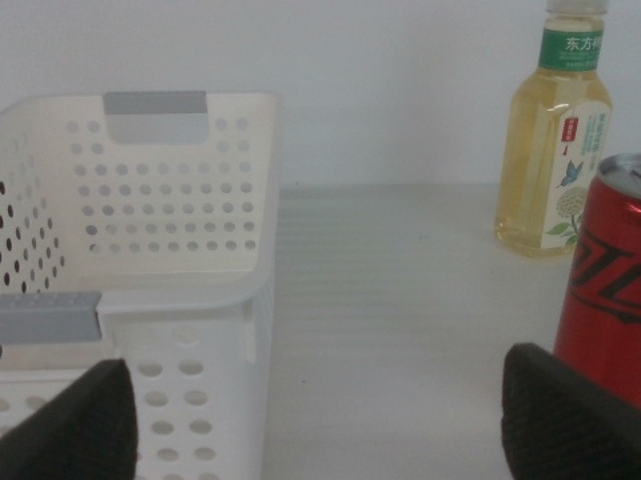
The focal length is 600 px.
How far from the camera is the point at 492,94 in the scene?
0.582 metres

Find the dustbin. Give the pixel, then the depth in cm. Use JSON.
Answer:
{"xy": [192, 200], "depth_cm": 45.1}

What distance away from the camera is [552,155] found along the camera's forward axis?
46.1 cm

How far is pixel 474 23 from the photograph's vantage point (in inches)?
21.51

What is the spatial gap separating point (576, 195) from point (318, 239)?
212 mm

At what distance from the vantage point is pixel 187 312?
198 millimetres

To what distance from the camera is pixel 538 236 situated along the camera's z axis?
1.636 ft

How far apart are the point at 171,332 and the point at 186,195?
0.260 meters

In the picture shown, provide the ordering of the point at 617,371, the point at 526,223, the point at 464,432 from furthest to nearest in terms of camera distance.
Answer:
the point at 526,223 > the point at 464,432 > the point at 617,371

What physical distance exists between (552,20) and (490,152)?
190mm

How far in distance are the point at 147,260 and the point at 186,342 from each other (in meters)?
0.281

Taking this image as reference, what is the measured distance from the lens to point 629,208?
0.853 ft

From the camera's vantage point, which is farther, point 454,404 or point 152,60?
point 152,60

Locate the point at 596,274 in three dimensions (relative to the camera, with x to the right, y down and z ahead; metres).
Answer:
(0.126, 0.016, 0.281)

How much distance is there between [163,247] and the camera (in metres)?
0.467

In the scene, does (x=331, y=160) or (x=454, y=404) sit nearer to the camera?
(x=454, y=404)

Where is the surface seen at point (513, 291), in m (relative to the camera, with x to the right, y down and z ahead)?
(0.146, 0.039, 0.463)

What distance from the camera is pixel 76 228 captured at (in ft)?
1.482
